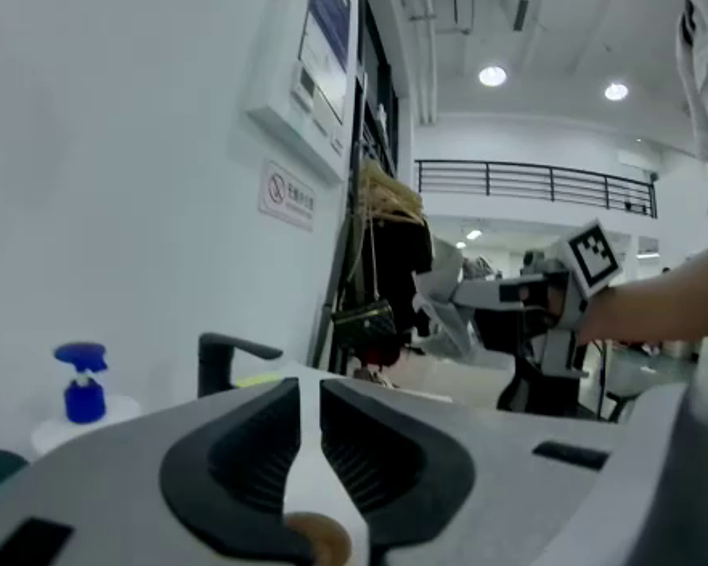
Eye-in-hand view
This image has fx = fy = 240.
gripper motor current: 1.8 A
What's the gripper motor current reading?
The gripper motor current reads 1.8 A.
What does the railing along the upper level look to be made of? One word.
Metal
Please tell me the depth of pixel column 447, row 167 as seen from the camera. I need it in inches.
The distance between the lens and pixel column 447, row 167 is 250 inches.
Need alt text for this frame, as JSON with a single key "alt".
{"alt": "Wide-angle gripper view of a bright white room with a blue-topped dispenser, hanging clothes and a person's arm by a device with a square black-and-white marker"}
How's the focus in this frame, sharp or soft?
It's fairly soft, with blur across much of the frame.
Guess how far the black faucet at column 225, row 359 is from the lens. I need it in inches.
The black faucet at column 225, row 359 lies at roughly 9 inches from the camera.
